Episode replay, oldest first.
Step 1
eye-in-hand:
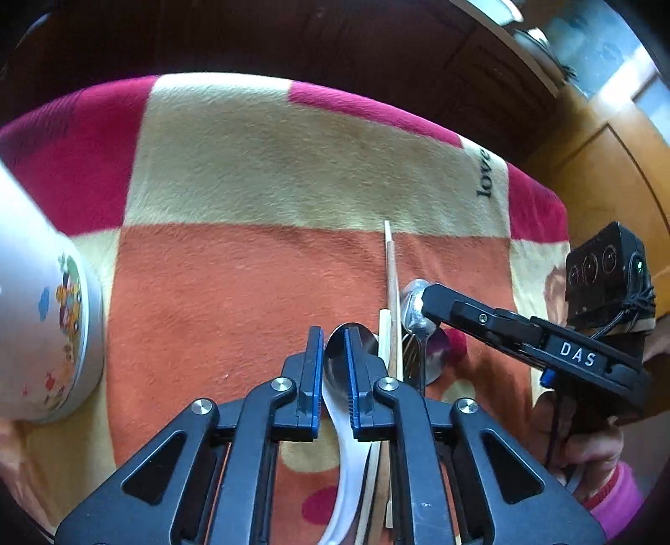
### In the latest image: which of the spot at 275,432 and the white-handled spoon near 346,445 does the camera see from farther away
The white-handled spoon near 346,445

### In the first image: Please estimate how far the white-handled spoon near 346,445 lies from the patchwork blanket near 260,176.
6.3 inches

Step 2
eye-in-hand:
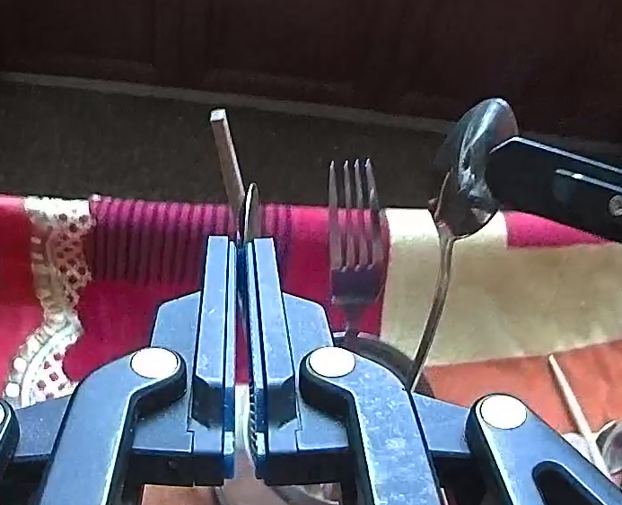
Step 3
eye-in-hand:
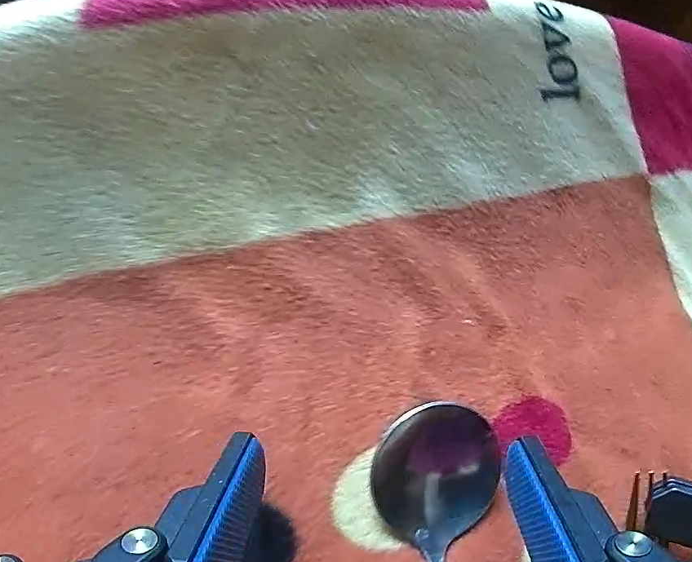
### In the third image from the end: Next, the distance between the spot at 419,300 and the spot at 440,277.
1.9 inches

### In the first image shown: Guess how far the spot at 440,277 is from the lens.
7.5 inches

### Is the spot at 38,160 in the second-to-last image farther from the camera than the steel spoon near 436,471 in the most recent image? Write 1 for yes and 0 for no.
1

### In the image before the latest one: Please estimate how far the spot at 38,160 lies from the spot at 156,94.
12.1 inches

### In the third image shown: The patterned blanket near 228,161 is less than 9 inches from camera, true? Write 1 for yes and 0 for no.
1

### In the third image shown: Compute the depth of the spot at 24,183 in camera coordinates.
5.4 inches

